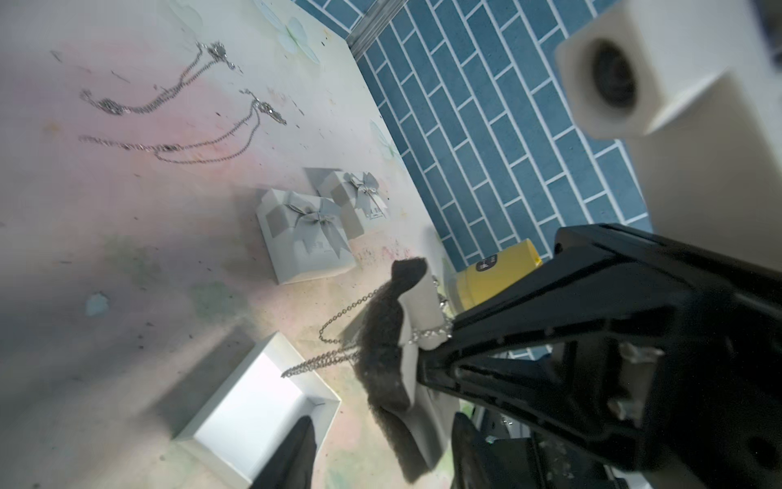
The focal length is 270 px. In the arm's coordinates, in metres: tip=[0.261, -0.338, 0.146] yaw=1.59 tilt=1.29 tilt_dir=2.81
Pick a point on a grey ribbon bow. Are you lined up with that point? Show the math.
Grey ribbon bow: at (365, 186)
Spot straight below the gripper: (217, 447)
Offset right in the image ≈ 0.065 m
Offset up in the image ≈ 0.251 m
Image right, in the arm's axes = (cos(yaw), sin(yaw)) = (cos(1.59), sin(1.59)) = (-0.019, 1.000)
Image up, in the arm's axes = (-sin(yaw), cos(yaw)) = (-1.000, -0.019)
Move = offset right × image right + offset up × image up = 0.065 × (-0.019, 1.000) + 0.251 × (-1.000, -0.019) = (-0.252, 0.060) m
Goal = tip + move = (0.261, -0.338) + (-0.252, 0.060) = (0.009, -0.278) m
Distance to move = √((-0.252)² + 0.060²) = 0.259 m
Lined up (within 0.02 m)? 0.259 ≥ 0.02, so no
